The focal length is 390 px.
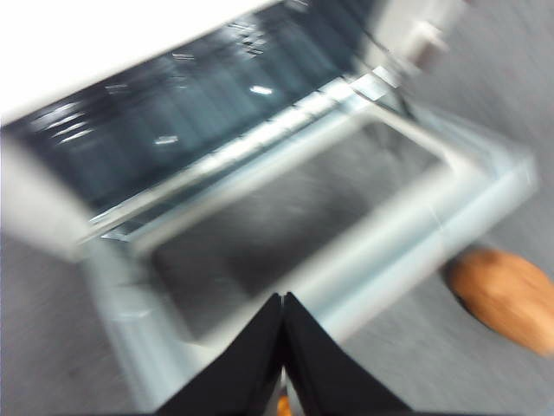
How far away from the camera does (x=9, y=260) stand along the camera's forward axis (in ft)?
1.057

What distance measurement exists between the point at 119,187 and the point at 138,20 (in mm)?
190

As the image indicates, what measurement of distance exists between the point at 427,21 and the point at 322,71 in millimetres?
103

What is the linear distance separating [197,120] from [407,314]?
0.255 m

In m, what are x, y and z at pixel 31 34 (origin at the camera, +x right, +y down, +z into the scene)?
(-0.103, -0.071, 0.160)

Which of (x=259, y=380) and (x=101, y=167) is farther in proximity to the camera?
(x=101, y=167)

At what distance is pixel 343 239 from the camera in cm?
36.0

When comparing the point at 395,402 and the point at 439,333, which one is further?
the point at 439,333

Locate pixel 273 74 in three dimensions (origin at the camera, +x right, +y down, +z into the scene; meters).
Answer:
(-0.009, -0.128, 0.378)

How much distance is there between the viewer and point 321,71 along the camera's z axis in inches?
15.03

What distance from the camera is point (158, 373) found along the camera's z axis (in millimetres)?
306

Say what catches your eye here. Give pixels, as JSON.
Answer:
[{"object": "door", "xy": [415, 234]}]

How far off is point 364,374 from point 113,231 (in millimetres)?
306

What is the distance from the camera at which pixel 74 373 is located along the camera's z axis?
0.984 ft

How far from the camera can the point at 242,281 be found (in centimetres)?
33.7

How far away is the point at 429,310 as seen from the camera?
0.350m

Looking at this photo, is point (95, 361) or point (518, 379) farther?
point (518, 379)

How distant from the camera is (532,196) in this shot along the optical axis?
39.8cm
